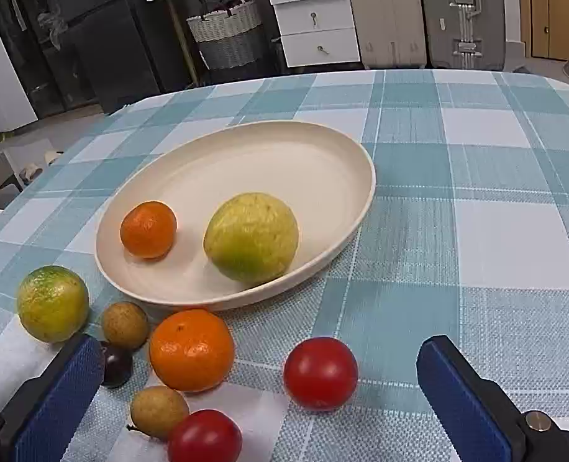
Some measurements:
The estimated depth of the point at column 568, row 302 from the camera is 15.8 cm.
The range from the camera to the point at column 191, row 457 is 12.2 cm.
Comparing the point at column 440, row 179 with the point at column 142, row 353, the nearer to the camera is the point at column 142, row 353.
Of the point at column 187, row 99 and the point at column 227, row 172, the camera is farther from the point at column 187, row 99.
